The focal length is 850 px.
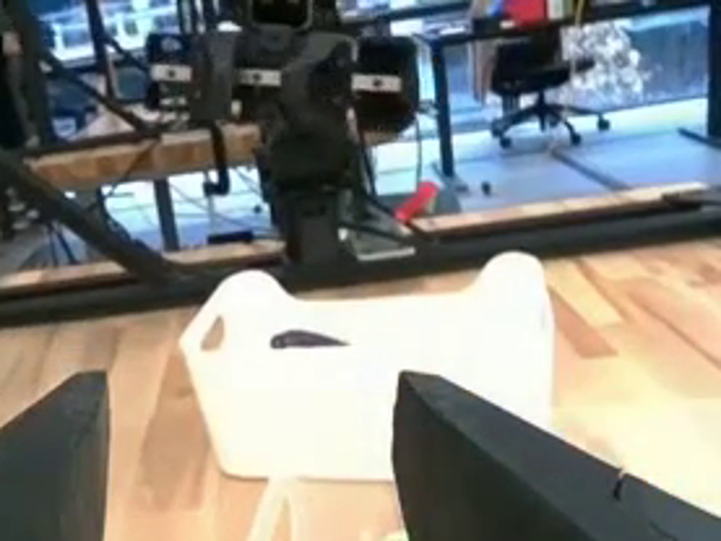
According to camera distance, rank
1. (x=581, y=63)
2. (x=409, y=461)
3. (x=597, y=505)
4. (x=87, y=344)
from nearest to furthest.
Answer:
1. (x=597, y=505)
2. (x=409, y=461)
3. (x=87, y=344)
4. (x=581, y=63)

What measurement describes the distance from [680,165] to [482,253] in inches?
133.23

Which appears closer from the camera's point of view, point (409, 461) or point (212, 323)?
point (409, 461)

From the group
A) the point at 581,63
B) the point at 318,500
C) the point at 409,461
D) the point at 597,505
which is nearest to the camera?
the point at 597,505

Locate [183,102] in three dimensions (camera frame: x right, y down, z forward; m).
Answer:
(-0.127, -0.120, 0.592)

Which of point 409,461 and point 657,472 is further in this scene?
point 657,472

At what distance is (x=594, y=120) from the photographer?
15.316ft

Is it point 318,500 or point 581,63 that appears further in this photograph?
point 581,63

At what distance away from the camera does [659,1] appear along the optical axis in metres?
4.54

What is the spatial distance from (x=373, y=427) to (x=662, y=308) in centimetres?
30.6

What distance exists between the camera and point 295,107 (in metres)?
0.57

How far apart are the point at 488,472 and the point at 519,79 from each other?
4563mm

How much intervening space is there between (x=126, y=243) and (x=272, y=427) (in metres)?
0.36

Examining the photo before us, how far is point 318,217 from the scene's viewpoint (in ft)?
2.48

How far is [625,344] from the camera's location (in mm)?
609

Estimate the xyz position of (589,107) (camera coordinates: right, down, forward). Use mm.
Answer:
(1140, -837, 4678)

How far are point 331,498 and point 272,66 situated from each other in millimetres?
292

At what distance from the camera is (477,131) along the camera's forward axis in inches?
179.29

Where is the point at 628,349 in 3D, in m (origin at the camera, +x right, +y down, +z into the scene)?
(0.171, 0.052, 0.600)

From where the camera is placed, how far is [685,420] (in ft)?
1.66

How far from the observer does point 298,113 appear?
575 millimetres

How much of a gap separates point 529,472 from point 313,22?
1.793 feet

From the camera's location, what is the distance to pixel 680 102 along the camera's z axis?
15.562ft
